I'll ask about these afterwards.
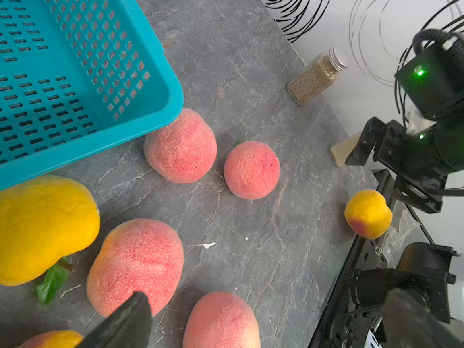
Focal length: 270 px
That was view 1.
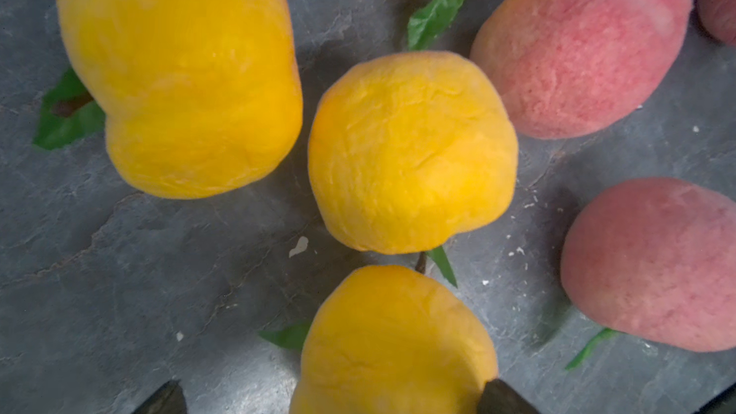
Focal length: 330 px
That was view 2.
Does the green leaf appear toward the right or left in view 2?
right
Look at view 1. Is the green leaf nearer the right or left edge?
left
